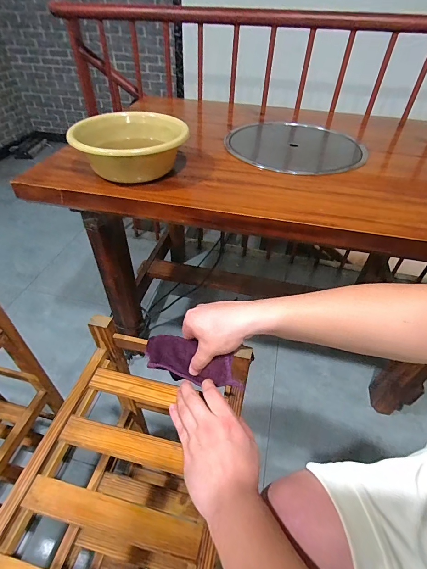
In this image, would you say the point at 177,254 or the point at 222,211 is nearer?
the point at 222,211

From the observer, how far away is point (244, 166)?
0.772 metres

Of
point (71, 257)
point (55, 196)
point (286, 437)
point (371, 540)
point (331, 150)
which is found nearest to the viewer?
point (371, 540)

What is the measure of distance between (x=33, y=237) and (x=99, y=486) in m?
1.708

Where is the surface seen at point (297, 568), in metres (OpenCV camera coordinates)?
(0.070, 0.236, 0.254)

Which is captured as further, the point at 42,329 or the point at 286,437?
the point at 42,329

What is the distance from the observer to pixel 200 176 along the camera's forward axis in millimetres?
719

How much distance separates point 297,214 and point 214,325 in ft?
1.053

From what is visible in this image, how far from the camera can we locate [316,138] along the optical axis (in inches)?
38.26

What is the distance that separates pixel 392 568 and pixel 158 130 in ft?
2.846

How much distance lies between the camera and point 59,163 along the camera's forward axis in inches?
30.13

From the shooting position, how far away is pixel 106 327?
0.476 meters

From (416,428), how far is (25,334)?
5.114ft

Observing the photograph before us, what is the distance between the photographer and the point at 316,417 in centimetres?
111.2

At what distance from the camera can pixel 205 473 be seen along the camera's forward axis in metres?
0.361

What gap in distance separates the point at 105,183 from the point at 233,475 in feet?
2.004

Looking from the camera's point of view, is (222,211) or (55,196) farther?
(55,196)

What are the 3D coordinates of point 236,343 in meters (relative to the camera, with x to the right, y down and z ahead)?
(0.031, 0.080, 0.413)

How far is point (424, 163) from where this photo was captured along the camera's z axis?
0.863 m

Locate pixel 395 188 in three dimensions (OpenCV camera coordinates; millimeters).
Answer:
(424, -224, 712)

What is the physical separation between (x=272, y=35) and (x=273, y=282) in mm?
972

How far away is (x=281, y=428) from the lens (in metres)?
1.067

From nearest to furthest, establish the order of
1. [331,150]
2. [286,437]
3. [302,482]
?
[302,482], [331,150], [286,437]
